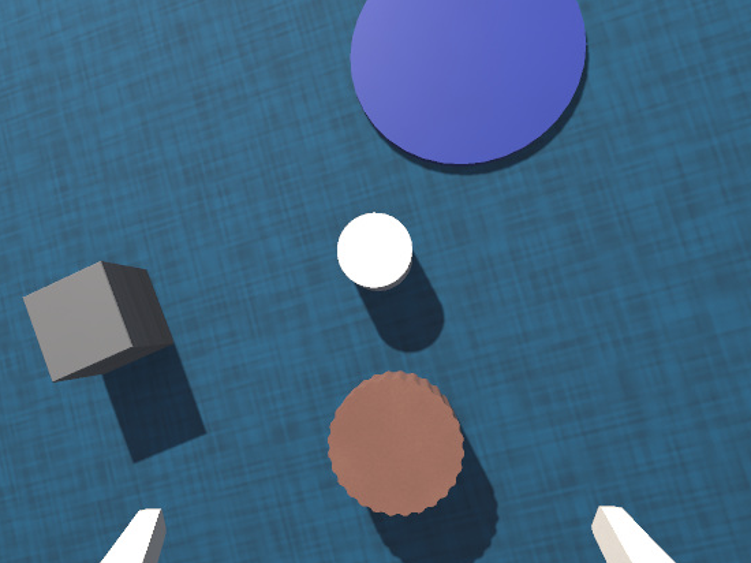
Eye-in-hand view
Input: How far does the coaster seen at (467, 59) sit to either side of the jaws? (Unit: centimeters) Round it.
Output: 5 centimeters to the right.
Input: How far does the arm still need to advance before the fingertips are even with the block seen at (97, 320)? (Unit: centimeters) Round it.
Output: 12 centimeters.
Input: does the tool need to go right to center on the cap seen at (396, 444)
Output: Yes.
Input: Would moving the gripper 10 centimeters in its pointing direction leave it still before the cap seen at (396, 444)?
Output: No.
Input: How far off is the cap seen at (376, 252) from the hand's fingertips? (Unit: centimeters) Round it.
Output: 13 centimeters.
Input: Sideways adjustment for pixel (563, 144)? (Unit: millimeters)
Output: 91 millimeters to the right.
